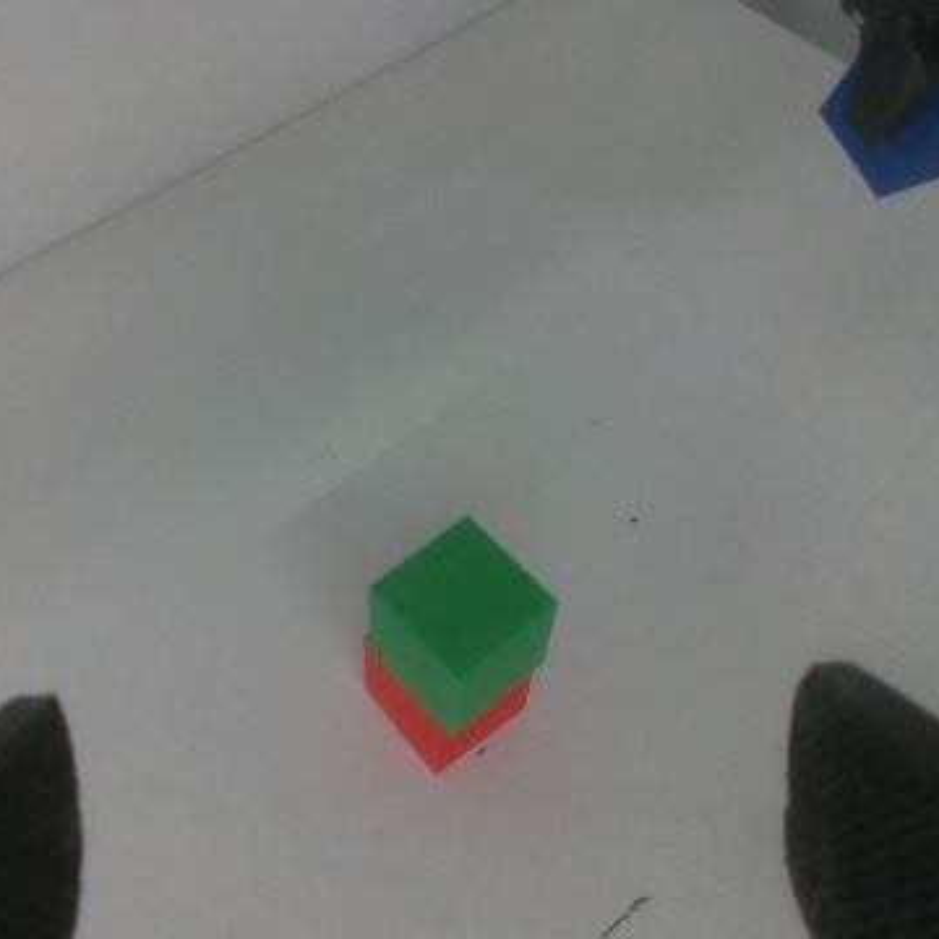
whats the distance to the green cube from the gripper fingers ~31.1 cm
